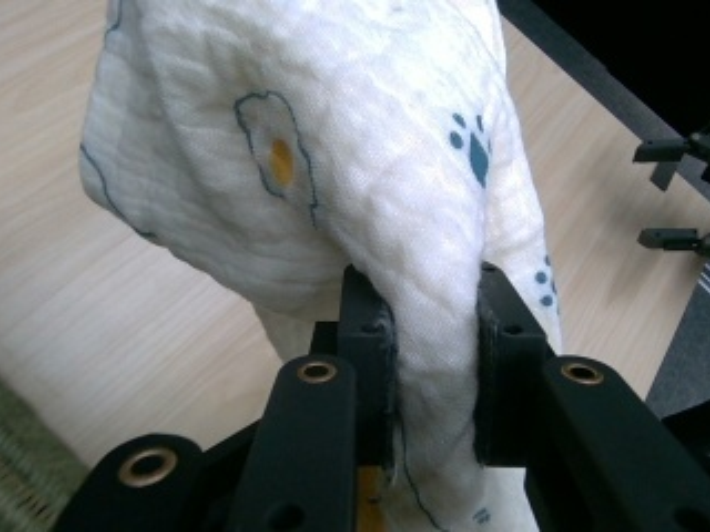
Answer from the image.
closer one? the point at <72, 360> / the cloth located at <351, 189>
the cloth located at <351, 189>

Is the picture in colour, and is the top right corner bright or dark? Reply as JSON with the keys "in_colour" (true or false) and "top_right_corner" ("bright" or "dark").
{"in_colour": true, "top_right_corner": "dark"}

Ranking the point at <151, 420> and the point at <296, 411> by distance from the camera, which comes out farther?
the point at <151, 420>

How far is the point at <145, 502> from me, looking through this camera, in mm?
about 52 mm

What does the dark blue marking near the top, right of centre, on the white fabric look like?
It looks like an animal's paw print, with a larger pad and smaller toe spots.

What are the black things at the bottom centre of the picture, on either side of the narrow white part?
The gripper's jaws

